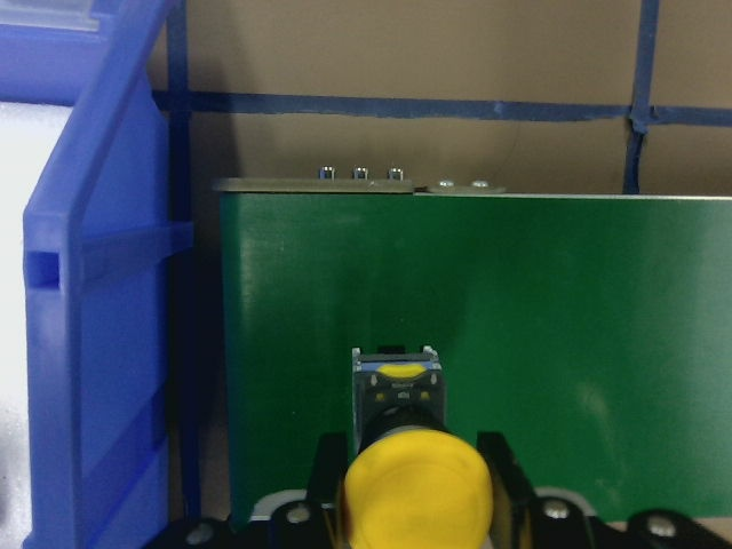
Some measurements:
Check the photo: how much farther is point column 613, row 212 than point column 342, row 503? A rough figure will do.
By about 9 centimetres.
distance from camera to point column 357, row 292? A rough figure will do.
22 centimetres.
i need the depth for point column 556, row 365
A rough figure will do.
About 23 centimetres.
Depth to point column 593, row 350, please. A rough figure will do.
Approximately 23 centimetres.
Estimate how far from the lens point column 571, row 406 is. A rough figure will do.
Its depth is about 23 centimetres.
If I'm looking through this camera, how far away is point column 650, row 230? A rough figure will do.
22 centimetres, roughly.
